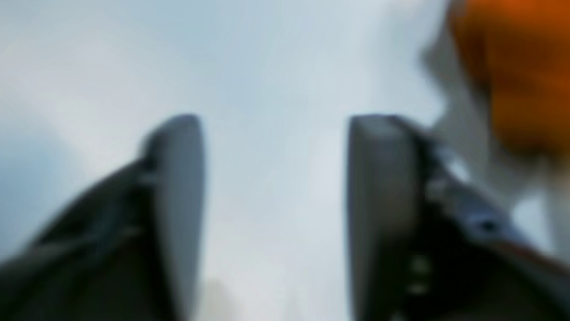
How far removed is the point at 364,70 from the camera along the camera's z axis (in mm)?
219

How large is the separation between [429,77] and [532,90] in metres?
0.041

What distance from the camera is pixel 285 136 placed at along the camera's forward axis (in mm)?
209

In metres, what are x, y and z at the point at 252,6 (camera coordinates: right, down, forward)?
(-0.014, -0.068, 0.225)

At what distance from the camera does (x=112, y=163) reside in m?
0.203

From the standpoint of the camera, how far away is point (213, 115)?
0.689 feet

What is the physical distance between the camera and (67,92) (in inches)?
8.30

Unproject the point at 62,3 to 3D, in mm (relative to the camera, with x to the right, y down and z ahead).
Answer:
(-97, -68, 222)

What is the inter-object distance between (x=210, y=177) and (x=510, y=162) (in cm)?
12.4

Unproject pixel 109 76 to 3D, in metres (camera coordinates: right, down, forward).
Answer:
(-0.074, -0.035, 0.214)

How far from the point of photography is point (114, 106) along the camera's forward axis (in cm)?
21.0

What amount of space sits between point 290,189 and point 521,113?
0.318 ft

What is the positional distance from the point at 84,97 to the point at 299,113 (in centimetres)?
9.0

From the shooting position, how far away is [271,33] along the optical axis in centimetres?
22.1

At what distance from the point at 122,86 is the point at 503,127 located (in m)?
0.158

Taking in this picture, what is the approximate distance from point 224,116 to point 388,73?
7.2cm

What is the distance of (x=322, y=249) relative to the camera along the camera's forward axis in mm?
197

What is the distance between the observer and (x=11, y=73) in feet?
0.698
